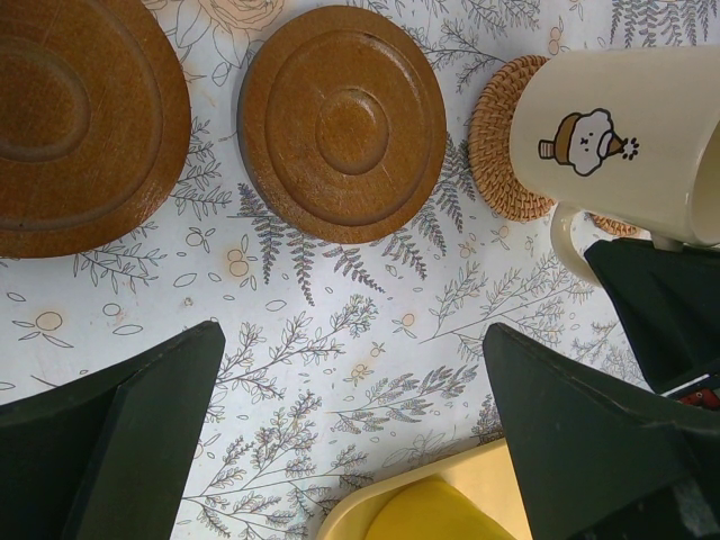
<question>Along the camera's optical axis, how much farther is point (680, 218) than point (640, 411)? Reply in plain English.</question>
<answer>Point (680, 218) sits 10.1 cm further back.</answer>
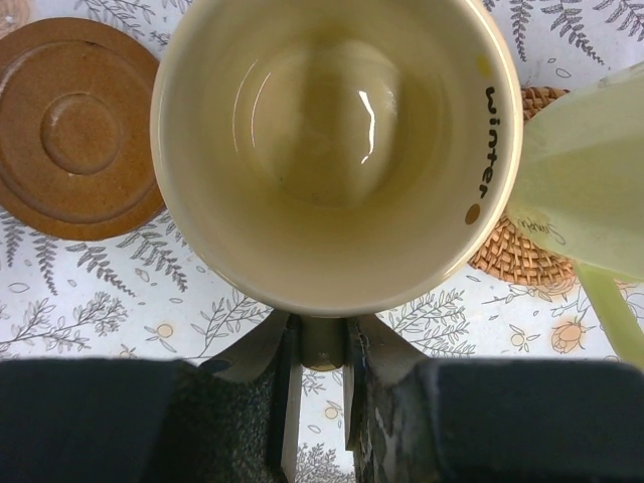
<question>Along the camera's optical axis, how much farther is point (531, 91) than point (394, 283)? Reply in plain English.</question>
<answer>Point (531, 91) sits 10.8 cm further back.</answer>
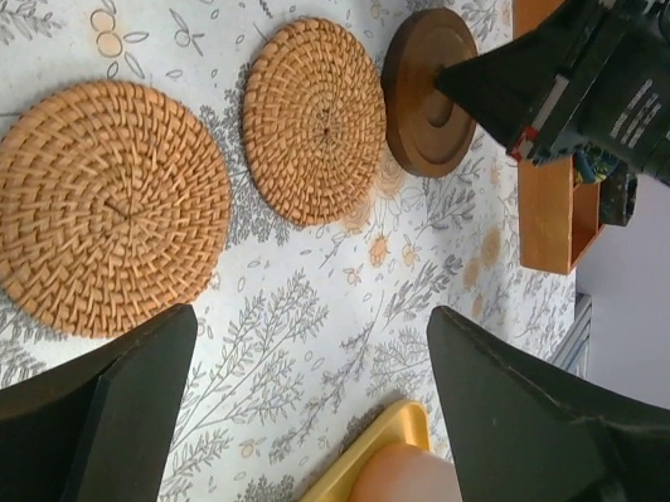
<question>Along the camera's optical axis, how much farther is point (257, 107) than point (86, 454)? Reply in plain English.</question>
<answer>Point (257, 107) sits 14.7 cm further back.</answer>
